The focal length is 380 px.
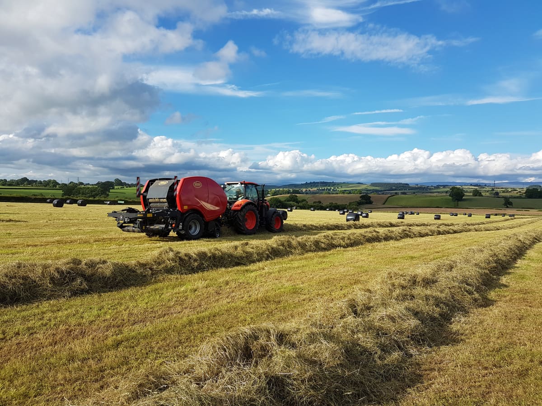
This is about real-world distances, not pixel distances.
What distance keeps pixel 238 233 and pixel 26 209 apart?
19.8 m

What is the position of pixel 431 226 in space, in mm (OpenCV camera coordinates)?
(9337, 1383, 22219)

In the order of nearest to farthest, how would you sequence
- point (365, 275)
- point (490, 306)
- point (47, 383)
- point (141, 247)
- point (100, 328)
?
point (47, 383), point (100, 328), point (490, 306), point (365, 275), point (141, 247)

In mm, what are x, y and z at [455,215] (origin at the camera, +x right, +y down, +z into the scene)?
(23316, 1623, 48031)

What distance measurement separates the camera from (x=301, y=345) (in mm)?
4020

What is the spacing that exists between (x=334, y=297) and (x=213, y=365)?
3418 millimetres

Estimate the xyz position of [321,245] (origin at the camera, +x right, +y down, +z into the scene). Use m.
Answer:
(1.69, 1.41, 12.77)

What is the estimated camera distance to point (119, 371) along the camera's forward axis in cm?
374

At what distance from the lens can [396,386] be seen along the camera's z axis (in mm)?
3738

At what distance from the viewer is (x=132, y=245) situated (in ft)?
38.1

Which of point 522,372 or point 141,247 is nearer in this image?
point 522,372

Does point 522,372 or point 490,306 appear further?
point 490,306

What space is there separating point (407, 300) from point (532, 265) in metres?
6.89

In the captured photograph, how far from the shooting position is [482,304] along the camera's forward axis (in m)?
6.57

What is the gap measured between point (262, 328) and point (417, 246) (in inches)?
453

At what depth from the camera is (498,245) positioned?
12.8 meters

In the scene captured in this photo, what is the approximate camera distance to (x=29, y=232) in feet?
45.4

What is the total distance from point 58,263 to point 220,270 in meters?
3.24

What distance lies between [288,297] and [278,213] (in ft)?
35.5

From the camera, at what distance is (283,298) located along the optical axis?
641cm

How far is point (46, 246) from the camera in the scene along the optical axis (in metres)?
10.8

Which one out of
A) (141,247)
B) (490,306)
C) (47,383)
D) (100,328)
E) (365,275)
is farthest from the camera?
(141,247)
